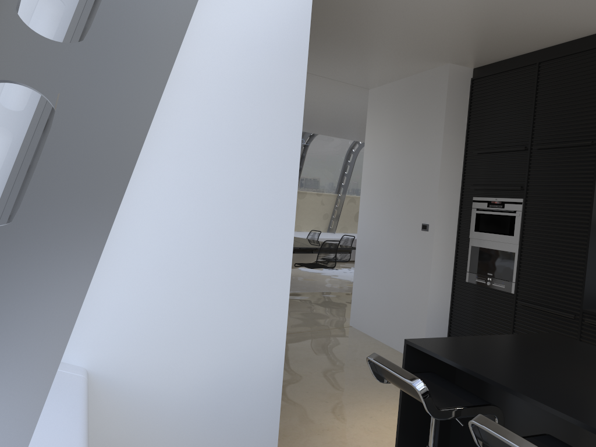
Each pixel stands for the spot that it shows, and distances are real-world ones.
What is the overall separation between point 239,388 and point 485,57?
3650 mm

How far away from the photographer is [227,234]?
8.56ft

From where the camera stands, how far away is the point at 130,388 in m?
2.48

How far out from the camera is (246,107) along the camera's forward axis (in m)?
2.60

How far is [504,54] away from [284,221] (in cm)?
297

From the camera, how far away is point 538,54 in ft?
14.1

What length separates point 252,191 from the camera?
2641 mm

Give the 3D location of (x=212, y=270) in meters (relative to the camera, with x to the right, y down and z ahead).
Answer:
(-0.43, 0.24, 2.59)

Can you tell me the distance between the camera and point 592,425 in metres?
1.63

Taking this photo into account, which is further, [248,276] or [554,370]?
[248,276]

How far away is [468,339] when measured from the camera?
2621mm

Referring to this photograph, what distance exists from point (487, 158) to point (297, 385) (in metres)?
2.67

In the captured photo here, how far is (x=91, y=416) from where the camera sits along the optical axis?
2422 mm

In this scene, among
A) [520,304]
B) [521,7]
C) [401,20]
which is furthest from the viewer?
[520,304]

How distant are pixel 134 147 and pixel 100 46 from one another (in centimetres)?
16

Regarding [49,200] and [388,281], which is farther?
[388,281]

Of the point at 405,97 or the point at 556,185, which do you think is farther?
the point at 405,97

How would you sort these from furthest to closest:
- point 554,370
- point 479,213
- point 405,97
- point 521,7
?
point 405,97, point 479,213, point 521,7, point 554,370

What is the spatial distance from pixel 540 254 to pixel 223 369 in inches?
112

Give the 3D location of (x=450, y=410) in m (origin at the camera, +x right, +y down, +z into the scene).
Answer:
(0.58, 0.71, 1.97)

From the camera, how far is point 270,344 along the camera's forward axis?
8.98 feet

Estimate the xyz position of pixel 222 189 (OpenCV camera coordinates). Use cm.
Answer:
(-38, -17, 258)

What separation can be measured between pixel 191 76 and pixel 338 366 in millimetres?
3160
